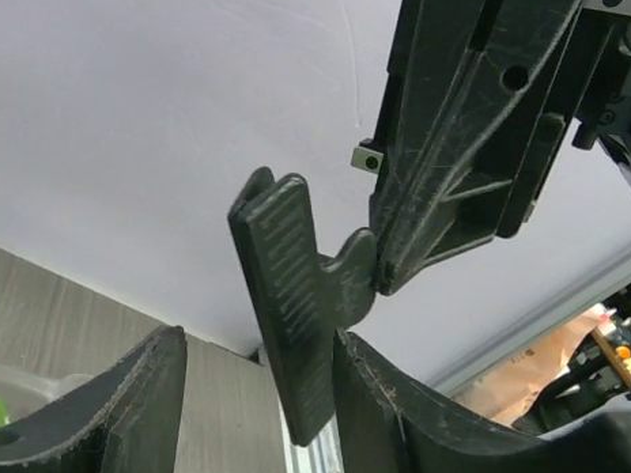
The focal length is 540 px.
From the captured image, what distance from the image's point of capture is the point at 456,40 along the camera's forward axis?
18.7 cm

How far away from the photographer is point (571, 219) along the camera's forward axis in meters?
0.699

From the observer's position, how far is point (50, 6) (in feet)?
1.449

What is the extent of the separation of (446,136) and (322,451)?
0.565m

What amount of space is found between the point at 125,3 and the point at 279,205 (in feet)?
1.371

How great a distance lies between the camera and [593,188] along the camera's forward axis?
67.3cm

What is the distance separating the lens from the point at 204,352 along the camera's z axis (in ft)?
2.052

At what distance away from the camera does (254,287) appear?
122mm

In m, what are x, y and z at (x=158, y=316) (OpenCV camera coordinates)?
(-0.190, 0.096, 0.628)

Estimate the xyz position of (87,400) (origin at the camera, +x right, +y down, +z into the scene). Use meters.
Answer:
(-0.038, 0.027, 0.085)

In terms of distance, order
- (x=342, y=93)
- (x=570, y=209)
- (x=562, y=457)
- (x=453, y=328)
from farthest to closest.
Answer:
(x=453, y=328) → (x=570, y=209) → (x=342, y=93) → (x=562, y=457)

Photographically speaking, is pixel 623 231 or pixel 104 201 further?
pixel 623 231

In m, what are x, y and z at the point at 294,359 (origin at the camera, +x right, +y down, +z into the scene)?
(-0.006, 0.033, 0.143)

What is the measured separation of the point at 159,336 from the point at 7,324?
41.5 centimetres

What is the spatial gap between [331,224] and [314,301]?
0.496 m

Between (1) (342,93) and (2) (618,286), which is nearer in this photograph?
(1) (342,93)

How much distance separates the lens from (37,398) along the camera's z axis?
16.88 inches

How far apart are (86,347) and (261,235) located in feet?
1.501

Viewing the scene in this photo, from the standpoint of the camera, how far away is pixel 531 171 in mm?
215

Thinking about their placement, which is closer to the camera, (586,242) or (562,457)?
(562,457)

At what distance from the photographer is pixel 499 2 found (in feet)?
0.611

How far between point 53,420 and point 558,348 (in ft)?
2.751

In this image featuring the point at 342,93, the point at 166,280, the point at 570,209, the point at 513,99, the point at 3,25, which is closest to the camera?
the point at 513,99
